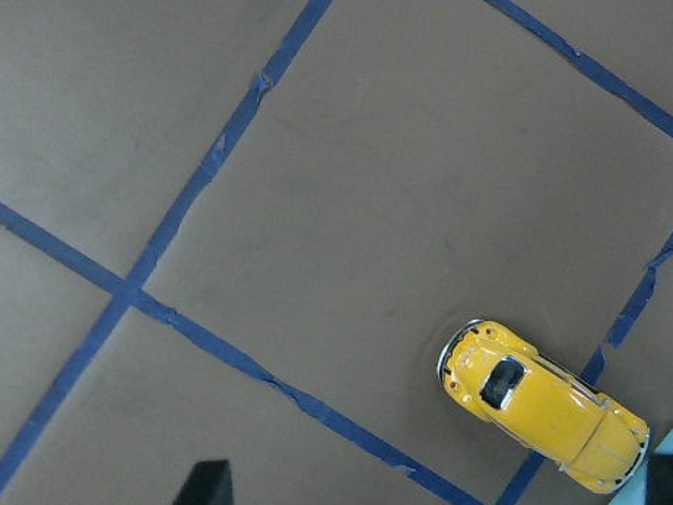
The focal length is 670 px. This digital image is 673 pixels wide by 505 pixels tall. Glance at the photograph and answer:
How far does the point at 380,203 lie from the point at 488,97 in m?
0.082

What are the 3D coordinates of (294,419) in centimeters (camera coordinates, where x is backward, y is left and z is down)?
(-37.5, 2.3, 9.1)

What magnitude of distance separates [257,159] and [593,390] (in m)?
0.222

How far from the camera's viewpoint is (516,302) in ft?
1.216

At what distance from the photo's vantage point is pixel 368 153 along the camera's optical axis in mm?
361

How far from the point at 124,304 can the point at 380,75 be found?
0.182 metres

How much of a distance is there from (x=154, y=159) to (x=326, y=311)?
4.77 inches

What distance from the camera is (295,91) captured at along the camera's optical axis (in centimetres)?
35.7

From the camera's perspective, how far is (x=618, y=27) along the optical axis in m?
0.354

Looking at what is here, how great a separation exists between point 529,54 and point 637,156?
8.3 cm

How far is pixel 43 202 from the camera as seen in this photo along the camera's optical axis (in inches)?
14.27

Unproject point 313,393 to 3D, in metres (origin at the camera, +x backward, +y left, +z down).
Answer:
(-0.374, 0.012, 0.077)

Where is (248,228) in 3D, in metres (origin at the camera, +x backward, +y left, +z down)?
(-0.364, 0.046, -0.013)

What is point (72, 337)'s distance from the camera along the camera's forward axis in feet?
1.213

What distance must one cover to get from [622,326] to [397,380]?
0.131 m

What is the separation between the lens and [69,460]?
0.376 m

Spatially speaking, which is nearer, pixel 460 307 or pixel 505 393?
pixel 505 393

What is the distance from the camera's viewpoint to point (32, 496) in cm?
37.8

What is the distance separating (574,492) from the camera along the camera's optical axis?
1.255 feet

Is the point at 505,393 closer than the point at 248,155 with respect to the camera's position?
Yes
